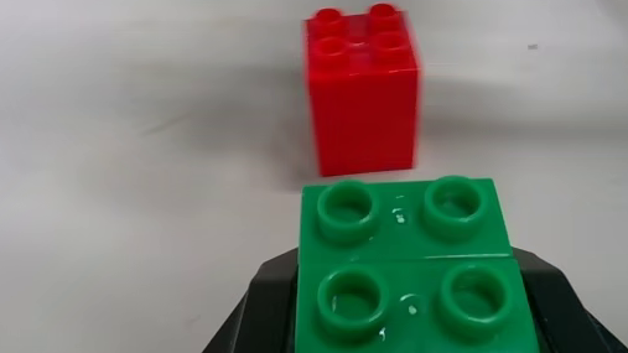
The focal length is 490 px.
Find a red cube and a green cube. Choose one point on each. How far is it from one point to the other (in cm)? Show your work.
Red cube: pixel (364, 88), depth: about 13.2 cm
Green cube: pixel (415, 297), depth: about 6.8 cm
Difference across the image: about 4.9 cm
Depth difference = 13.2 - 6.8 = 6.4 cm
Distance = sqrt(difference across the image^2 + depth difference^2) = sqrt(4.9^2 + 6.4^2) = 8.1 cm
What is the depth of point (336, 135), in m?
0.142
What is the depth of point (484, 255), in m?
0.072
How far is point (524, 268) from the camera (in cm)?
7.9
